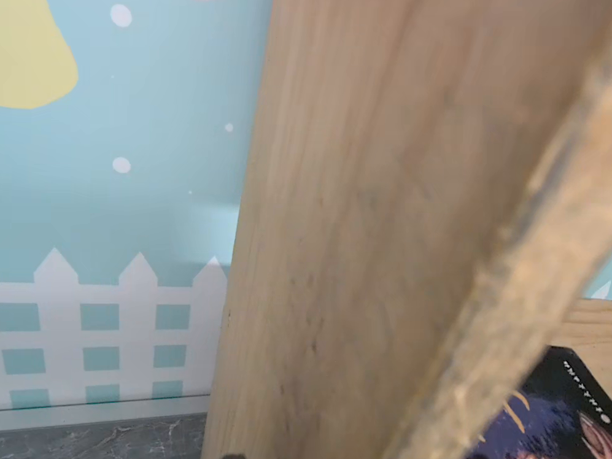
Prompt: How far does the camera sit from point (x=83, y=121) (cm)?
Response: 30.7 cm

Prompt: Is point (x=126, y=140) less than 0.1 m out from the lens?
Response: No

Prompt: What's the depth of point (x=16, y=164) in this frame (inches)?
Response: 12.4 in

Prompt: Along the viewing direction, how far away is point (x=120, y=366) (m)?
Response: 0.427 m

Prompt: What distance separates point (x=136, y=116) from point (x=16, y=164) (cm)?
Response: 8.7 cm

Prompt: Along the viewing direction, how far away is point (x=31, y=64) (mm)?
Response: 284 mm

